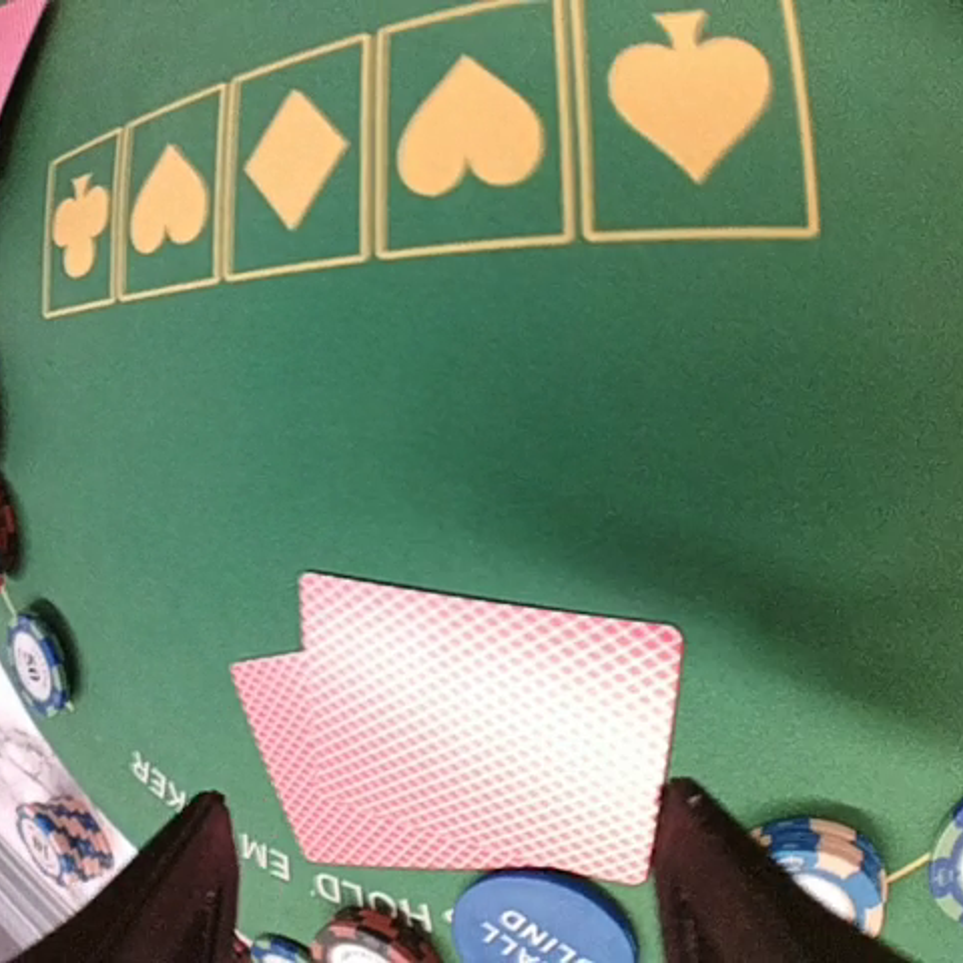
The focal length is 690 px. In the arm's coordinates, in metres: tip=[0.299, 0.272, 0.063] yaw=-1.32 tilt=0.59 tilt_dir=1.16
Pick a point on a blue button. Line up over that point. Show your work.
Blue button: pixel (548, 919)
Going straight down, the gripper lands at: (553, 705)
Offset right in the image ≈ 0.003 m
Offset up in the image ≈ -0.058 m
Image right, in the arm's axes = (cos(yaw), sin(yaw)) = (cos(-1.32), sin(-1.32)) = (0.248, -0.969)
Image up, in the arm's axes = (-sin(yaw), cos(yaw)) = (0.969, 0.248)
Move = offset right * image right + offset up * image up = 0.003 * (0.248, -0.969) + (-0.058) * (0.969, 0.248) = (-0.055, -0.017) m
New position = tip + move = (0.299, 0.272) + (-0.055, -0.017) = (0.244, 0.255) m
Length of the move = sqrt((-0.055)^2 + (-0.017)^2) = 0.058 m
Lined up before the move (within 0.02 m)? 0.058 >= 0.02, so no
